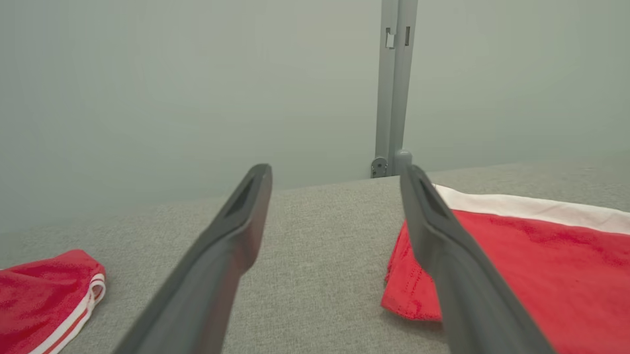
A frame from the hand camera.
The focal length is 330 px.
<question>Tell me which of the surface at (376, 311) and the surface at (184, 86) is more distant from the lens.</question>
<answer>the surface at (184, 86)</answer>
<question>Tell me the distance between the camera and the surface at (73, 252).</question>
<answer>about 10.4 inches</answer>
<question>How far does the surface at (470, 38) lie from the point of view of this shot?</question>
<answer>about 23.7 inches</answer>
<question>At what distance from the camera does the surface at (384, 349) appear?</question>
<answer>about 8.0 inches</answer>
